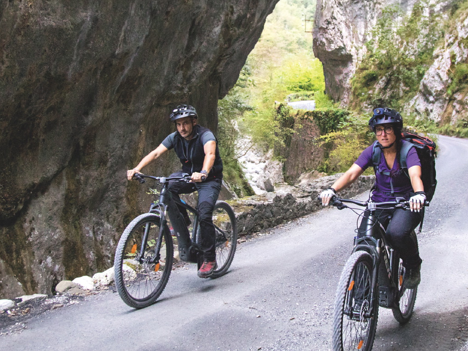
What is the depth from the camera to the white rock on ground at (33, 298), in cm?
575.4
